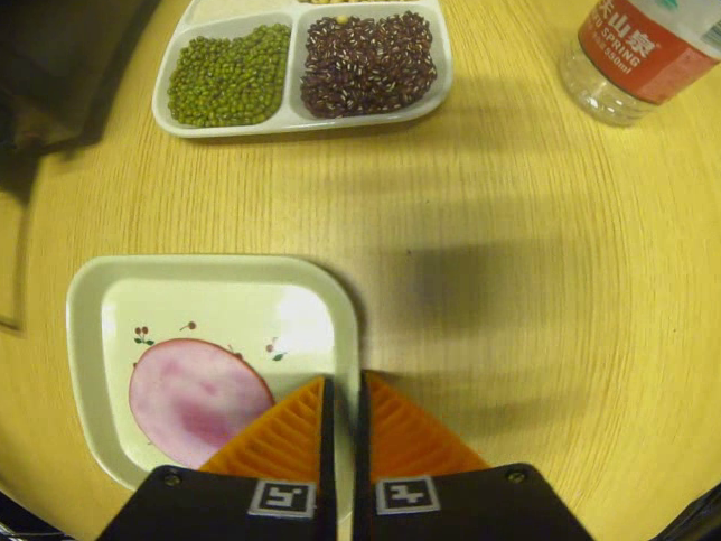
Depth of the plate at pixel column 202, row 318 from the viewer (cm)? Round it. About 14 cm.
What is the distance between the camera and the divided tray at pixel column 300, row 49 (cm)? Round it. About 13 cm.
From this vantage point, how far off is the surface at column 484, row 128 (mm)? About 138 mm.
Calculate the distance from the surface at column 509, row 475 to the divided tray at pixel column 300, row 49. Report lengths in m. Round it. About 0.19 m.
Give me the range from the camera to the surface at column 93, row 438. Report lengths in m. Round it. About 0.13 m.
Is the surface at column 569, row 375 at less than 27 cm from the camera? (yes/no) Yes.
